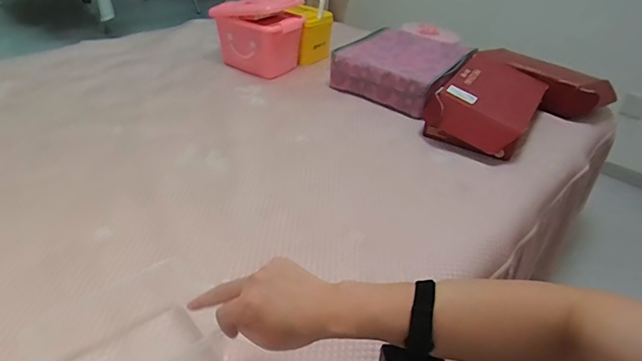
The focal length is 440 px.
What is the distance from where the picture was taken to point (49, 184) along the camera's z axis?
873 millimetres

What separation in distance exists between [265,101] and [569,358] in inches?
40.31

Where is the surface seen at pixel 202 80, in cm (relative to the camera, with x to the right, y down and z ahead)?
(-39.4, -33.4, 147.5)

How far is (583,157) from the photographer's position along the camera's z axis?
1198 millimetres

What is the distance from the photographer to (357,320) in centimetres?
45.2

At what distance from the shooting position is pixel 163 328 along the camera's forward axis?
627mm

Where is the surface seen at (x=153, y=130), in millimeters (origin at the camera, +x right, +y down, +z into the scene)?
(-418, -125, 1106)

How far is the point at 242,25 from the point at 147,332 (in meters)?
0.950

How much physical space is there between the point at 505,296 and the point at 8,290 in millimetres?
693

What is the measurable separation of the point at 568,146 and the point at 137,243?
3.588 feet

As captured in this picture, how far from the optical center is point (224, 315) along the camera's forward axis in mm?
467

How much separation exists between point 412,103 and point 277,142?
1.335 feet

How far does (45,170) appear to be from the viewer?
35.57 inches

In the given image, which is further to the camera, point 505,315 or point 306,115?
point 306,115

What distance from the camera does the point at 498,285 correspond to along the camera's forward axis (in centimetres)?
45.0

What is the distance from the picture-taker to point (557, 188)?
109.7 cm

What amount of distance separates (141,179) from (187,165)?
98 millimetres

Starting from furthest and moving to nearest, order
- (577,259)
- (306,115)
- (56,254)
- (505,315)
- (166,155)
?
1. (577,259)
2. (306,115)
3. (166,155)
4. (56,254)
5. (505,315)

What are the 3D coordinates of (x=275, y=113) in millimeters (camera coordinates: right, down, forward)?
(-123, -181, 1200)

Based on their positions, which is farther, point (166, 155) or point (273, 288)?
point (166, 155)

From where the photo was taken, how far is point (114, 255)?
722 millimetres

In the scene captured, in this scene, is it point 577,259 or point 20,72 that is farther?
point 577,259

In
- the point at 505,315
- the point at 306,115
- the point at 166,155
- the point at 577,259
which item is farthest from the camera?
the point at 577,259
